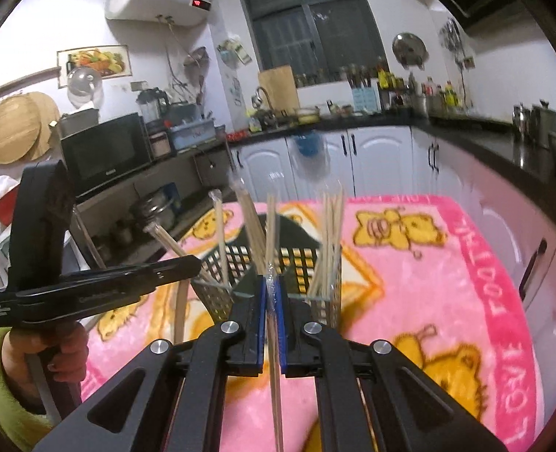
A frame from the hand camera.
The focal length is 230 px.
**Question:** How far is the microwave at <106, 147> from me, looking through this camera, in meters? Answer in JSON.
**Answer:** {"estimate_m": 0.697}

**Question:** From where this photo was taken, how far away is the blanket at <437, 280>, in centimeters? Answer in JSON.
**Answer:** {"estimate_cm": 29.5}

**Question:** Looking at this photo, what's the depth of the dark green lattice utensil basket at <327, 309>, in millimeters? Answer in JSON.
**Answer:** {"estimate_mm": 204}

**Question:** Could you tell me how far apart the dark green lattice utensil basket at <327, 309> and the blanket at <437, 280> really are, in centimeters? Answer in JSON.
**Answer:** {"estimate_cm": 23.3}

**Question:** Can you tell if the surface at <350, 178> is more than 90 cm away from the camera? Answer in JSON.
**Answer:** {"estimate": true}

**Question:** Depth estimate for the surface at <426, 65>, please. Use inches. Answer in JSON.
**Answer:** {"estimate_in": 45.8}

